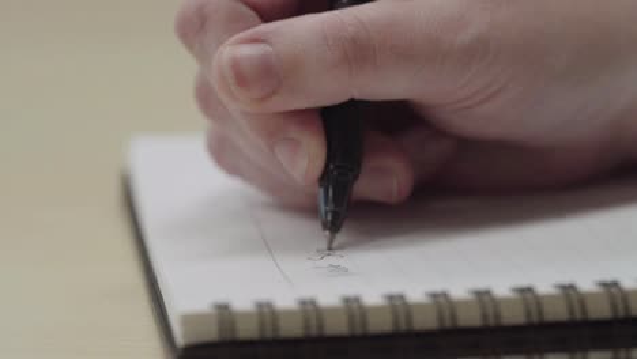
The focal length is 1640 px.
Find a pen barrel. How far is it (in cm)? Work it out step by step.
Pixel: (343, 140)
Opposite edges: (342, 178), (345, 102)
Span in the image = √((345 - 342)² + (178 - 102)²) = 76 px
Real span ≈ 2.0 cm
Depth = focal length × real span / span in the image = 1640 × 2.0 / 76 = 43.2 cm
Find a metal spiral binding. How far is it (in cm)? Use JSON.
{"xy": [444, 310], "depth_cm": 34.7}
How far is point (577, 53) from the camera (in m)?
0.428
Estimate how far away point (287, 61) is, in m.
0.397
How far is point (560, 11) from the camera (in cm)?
42.6
